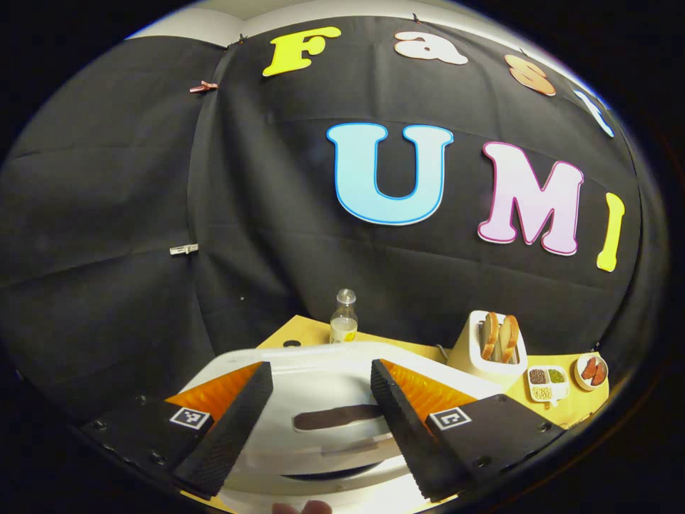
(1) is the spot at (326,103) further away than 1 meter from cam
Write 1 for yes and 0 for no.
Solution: 0
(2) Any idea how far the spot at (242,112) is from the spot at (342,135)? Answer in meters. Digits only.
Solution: 0.373
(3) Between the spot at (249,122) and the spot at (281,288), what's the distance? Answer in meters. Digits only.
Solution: 0.638
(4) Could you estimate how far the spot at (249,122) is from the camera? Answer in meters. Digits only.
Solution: 0.570
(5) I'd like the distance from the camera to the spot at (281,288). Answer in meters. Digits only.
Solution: 0.729
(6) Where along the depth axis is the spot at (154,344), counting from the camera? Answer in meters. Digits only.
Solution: 0.577
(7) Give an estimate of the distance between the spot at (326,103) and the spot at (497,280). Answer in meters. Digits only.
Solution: 0.722
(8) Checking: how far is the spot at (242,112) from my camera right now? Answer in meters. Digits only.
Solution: 0.561
